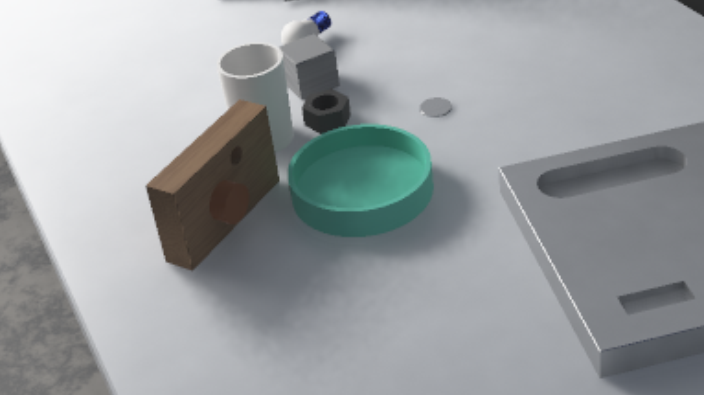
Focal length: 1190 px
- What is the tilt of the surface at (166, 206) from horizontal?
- 90 degrees
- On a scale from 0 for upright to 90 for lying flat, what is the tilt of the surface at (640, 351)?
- 1 degree
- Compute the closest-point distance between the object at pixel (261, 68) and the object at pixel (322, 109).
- 0.4 in
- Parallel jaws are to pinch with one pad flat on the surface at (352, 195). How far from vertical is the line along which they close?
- 0 degrees
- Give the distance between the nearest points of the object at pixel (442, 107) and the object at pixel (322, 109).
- 2.1 in
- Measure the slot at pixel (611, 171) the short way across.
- 1.3 in
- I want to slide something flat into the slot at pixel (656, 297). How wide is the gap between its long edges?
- 0.6 in
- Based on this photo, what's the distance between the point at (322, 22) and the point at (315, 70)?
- 3.4 in
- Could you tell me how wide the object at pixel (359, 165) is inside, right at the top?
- 3.7 in
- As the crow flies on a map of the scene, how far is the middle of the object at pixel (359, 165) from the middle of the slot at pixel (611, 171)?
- 6.8 in
